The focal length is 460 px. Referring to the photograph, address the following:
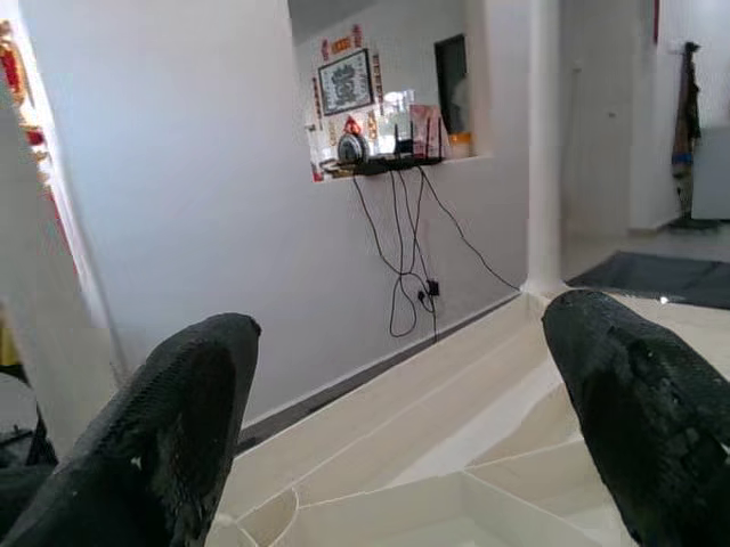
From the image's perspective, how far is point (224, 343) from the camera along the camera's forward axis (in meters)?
0.082

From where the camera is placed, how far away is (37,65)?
1.034 m

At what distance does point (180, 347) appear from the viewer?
0.247ft

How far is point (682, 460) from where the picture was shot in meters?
0.062

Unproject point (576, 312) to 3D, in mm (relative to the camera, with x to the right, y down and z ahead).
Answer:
(41, 9, 90)

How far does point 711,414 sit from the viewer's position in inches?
2.37

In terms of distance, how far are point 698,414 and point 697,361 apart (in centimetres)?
1.2

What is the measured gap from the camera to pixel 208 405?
7.5cm

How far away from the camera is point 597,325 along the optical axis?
0.267 ft

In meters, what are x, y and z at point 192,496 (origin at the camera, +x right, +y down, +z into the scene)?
(-0.026, 0.035, 0.070)

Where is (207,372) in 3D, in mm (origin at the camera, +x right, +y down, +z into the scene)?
(-26, 17, 75)

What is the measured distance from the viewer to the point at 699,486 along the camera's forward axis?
0.061m

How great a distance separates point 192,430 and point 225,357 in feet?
0.046

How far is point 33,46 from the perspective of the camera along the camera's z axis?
102.9 cm

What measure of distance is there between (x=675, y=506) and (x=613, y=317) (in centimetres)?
3.0
